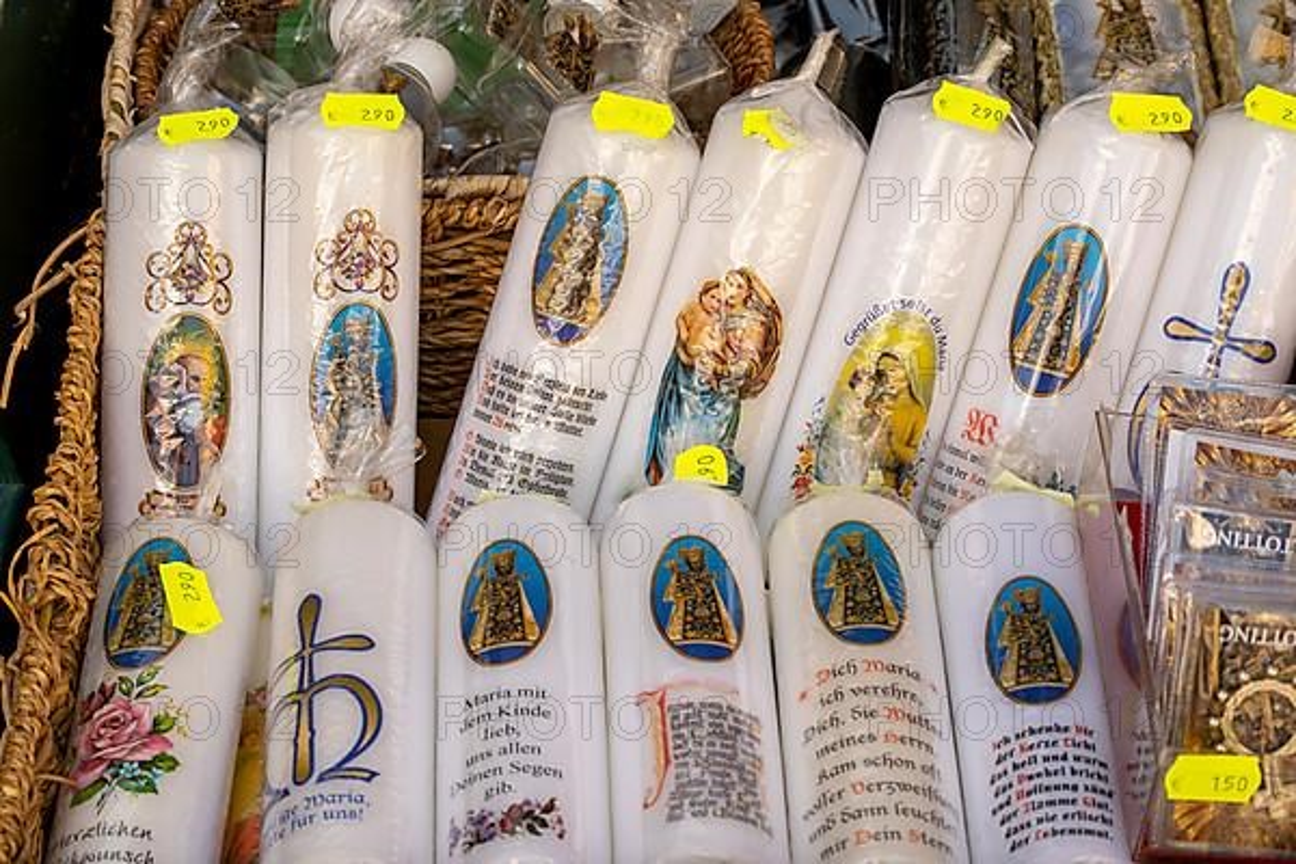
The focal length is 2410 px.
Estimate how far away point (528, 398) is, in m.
0.73
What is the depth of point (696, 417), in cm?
73.0
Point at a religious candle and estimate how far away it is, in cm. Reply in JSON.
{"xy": [575, 297], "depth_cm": 72.9}
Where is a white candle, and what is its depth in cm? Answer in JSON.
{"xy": [335, 316], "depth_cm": 73.0}
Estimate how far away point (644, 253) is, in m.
0.73
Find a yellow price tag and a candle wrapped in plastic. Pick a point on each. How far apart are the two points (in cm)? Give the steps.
Yellow price tag: at (631, 115), depth ≈ 72.7 cm
Candle wrapped in plastic: at (741, 286), depth ≈ 72.8 cm
Difference in the image plane ≈ 6.1 cm
Depth difference = 72.8 - 72.7 = 0.1 cm
Total distance = √(difference in the image plane² + depth difference²) = √(6.1² + 0.1²) = 6.1 cm
